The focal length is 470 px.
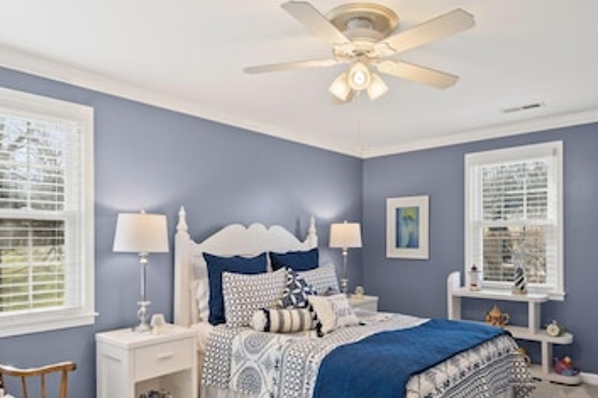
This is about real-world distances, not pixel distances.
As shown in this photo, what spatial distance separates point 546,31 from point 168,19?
2078 mm

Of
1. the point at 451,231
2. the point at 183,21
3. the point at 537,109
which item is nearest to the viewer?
the point at 183,21

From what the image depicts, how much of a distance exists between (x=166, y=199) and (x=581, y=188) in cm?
371

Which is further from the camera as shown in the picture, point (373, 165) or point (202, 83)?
point (373, 165)

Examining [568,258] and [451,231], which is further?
[451,231]

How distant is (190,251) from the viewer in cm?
396

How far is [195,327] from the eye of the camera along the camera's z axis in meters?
3.72

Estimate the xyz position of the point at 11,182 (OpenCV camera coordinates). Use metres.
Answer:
(-1.83, -0.09, 3.18)

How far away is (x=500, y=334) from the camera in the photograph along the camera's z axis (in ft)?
10.8

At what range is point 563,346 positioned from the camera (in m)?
4.24

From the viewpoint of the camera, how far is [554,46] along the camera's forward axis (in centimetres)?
289

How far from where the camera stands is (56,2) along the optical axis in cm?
255

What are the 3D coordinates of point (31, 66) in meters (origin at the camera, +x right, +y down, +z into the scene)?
(-1.71, -0.82, 3.27)

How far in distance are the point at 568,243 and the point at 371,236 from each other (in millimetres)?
2266

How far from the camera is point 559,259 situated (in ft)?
14.3

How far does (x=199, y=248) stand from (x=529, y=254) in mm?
3212

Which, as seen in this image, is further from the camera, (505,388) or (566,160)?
(566,160)

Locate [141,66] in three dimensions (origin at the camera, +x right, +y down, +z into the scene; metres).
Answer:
(-1.05, -0.87, 3.38)

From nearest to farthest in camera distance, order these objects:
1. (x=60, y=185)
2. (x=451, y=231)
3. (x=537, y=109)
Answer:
(x=60, y=185) → (x=537, y=109) → (x=451, y=231)

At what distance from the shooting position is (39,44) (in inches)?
120

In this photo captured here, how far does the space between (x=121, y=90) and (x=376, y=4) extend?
213cm

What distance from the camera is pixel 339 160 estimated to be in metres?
5.75

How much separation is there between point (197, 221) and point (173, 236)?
0.88 feet
